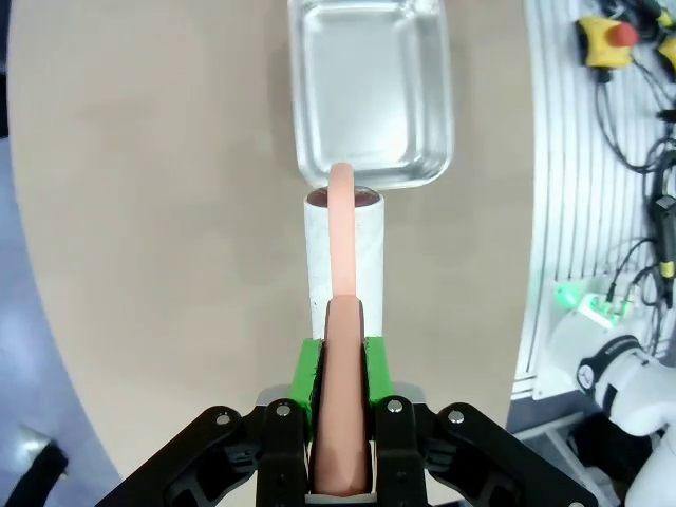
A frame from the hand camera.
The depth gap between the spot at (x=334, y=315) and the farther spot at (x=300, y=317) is 9.7 inches.
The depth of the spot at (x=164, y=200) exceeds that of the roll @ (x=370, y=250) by 6.5 inches.
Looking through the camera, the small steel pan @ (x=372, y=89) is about 13.3 inches away.
